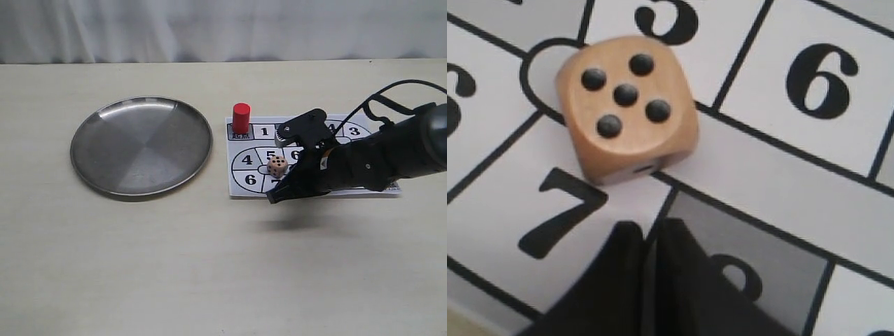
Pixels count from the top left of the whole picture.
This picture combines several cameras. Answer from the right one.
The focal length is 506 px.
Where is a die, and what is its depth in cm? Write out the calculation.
Location: (627, 107)
Opposite edges: (566, 126), (689, 86)
Span in the image = √((689 - 566)² + (126 - 86)²) = 129 px
True span ≈ 2.9 cm
Depth = focal length × true span / span in the image = 506 × 2.9 / 129 = 11.4 cm
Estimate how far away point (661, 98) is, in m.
0.114
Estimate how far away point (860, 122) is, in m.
0.144
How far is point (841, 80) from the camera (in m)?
0.147
